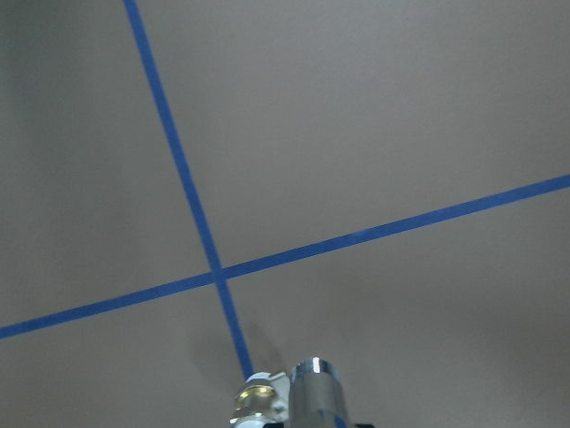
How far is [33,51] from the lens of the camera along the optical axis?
365 millimetres

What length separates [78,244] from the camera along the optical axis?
1.240ft

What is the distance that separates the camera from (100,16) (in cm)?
35.9

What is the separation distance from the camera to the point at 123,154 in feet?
1.210

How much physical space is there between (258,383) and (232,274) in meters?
0.092

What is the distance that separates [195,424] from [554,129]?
39.5 centimetres

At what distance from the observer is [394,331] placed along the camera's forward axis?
1.210ft

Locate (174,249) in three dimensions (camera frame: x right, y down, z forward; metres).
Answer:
(-0.096, 0.030, 0.373)

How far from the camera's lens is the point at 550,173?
35.0 cm

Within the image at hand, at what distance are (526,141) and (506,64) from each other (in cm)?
6.3

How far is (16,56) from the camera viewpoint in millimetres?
366

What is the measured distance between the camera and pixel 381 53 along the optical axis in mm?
349

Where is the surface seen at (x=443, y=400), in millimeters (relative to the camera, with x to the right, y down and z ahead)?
(136, 160, 371)

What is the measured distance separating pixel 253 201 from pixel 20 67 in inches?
9.11

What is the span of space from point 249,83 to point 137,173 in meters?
0.122

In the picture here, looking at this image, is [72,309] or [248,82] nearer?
[248,82]

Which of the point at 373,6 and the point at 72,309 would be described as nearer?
the point at 373,6

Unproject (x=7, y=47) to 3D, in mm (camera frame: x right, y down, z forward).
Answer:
(-238, -143, 366)

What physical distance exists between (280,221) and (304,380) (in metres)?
0.210

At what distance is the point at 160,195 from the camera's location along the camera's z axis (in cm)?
37.0

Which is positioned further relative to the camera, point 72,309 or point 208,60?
point 72,309
